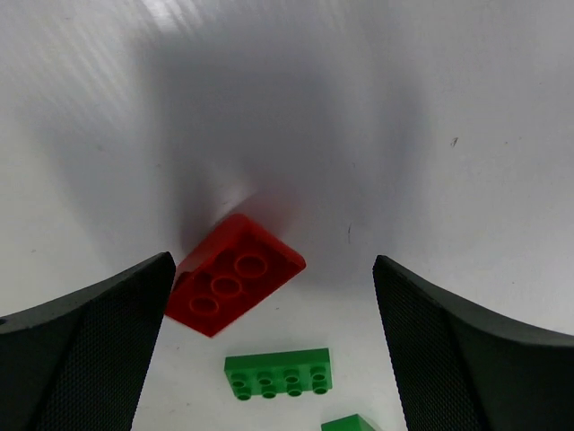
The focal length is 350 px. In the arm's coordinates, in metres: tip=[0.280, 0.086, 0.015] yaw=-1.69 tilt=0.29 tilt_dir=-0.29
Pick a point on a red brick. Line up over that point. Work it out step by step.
Red brick: at (235, 274)
Where the gripper would land: (271, 259)
Offset right in the image ≈ -0.014 m
Offset up in the image ≈ 0.004 m
Image right, in the arm's axes = (cos(yaw), sin(yaw)) = (cos(-1.69), sin(-1.69)) = (-0.119, -0.993)
Image up, in the arm's axes = (-sin(yaw), cos(yaw)) = (0.993, -0.119)
Move = offset right × image right + offset up × image up = -0.014 × (-0.119, -0.993) + 0.004 × (0.993, -0.119) = (0.006, 0.013) m
Goal = tip + move = (0.280, 0.086) + (0.006, 0.013) = (0.286, 0.099) m
Length of the move = √(0.006² + 0.013²) = 0.014 m
Lined up before the move (within 0.02 m)? 0.014 < 0.02, so yes
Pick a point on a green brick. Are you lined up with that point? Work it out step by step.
Green brick: at (278, 373)
Where the gripper would land: (271, 259)
Offset right in the image ≈ 0.002 m
Offset up in the image ≈ -0.092 m
Image right, in the arm's axes = (cos(yaw), sin(yaw)) = (cos(-1.69), sin(-1.69)) = (-0.119, -0.993)
Image up, in the arm's axes = (-sin(yaw), cos(yaw)) = (0.993, -0.119)
Move = offset right × image right + offset up × image up = 0.002 × (-0.119, -0.993) + (-0.092) × (0.993, -0.119) = (-0.092, 0.009) m
Goal = tip + move = (0.280, 0.086) + (-0.092, 0.009) = (0.188, 0.095) m
Length of the move = √((-0.092)² + 0.009²) = 0.092 m
Lined up (within 0.02 m)? 0.092 ≥ 0.02, so no
